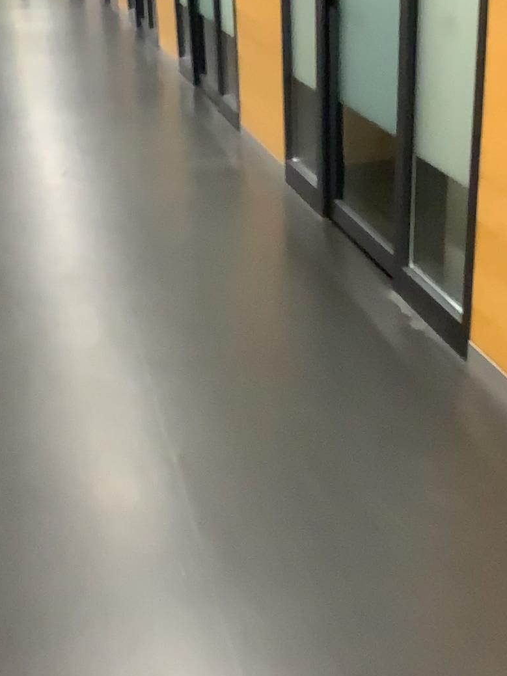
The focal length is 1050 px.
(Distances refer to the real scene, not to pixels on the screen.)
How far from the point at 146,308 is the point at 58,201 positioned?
1.46 m

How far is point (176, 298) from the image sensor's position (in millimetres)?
3788

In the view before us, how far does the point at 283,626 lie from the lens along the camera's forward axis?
7.00 ft

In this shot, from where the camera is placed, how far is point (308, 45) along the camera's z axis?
4772 millimetres

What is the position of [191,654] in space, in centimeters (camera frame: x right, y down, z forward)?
(-12, 63, 206)

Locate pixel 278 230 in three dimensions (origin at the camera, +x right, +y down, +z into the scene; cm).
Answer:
(10, -45, 444)

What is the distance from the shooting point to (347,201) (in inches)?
184

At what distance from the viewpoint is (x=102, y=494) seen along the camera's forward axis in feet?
8.60

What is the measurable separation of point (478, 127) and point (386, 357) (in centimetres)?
76

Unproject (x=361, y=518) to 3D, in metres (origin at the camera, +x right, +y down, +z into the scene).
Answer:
(0.25, 0.43, 2.48)

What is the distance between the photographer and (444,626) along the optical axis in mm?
2117

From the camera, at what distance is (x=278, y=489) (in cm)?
261

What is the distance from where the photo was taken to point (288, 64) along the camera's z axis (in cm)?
501

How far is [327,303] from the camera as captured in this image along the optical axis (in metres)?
3.69
